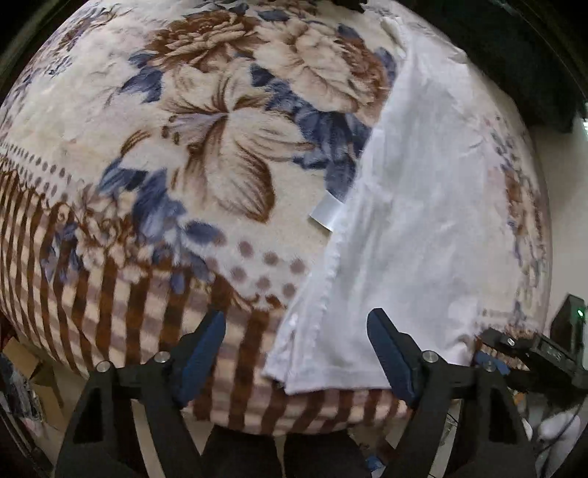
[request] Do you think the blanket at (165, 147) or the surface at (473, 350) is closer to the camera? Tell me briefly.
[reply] The blanket at (165, 147) is closest.
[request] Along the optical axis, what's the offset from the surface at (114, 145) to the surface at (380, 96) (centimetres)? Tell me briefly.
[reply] 6.6 centimetres behind.
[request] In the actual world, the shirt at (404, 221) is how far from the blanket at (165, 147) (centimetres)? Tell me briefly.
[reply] Just about 20.8 centimetres.
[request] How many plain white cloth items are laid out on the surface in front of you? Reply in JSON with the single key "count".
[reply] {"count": 1}
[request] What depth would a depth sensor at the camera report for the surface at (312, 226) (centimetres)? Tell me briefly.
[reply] Depth: 16.5 centimetres.
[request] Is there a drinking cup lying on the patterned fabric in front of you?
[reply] No, there isn't one.
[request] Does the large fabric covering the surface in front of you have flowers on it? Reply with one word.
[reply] Yes
